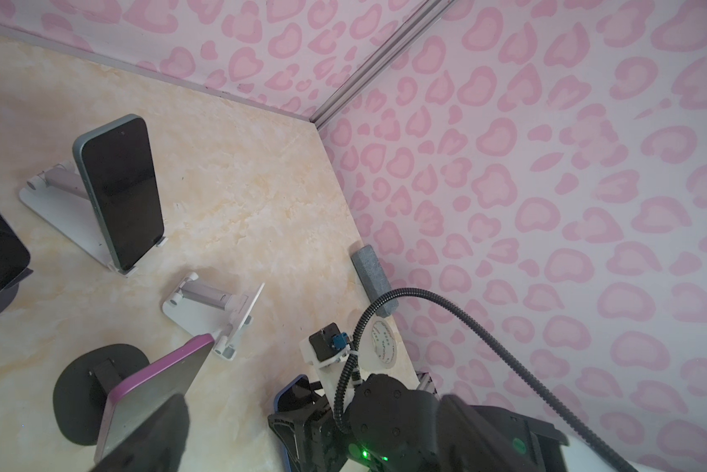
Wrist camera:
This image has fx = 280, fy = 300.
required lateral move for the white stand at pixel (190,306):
left
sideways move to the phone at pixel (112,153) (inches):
6.8 to the left
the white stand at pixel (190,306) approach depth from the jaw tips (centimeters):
23.0
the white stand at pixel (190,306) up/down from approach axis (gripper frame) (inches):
5.4 down
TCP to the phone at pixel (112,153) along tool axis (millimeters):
188
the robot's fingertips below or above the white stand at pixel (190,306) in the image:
below
